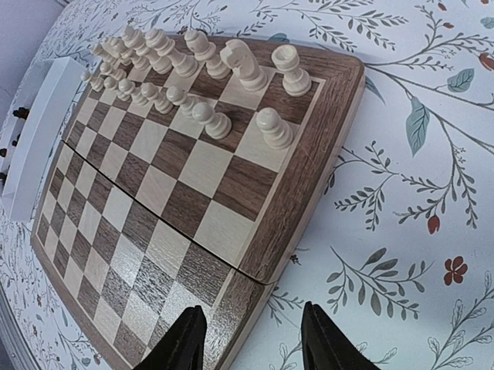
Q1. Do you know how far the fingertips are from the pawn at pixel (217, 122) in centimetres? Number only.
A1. 10.7

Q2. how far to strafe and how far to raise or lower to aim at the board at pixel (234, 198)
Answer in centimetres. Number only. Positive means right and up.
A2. (-0.9, 1.6)

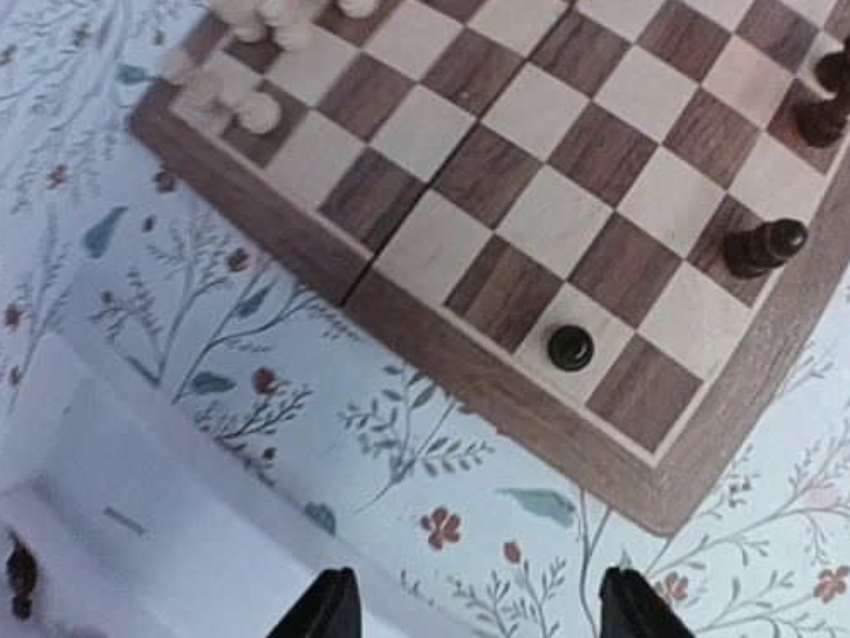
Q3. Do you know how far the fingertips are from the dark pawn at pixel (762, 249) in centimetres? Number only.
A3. 13.0

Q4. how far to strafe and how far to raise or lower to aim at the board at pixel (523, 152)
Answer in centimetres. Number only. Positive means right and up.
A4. (1.5, 4.8)

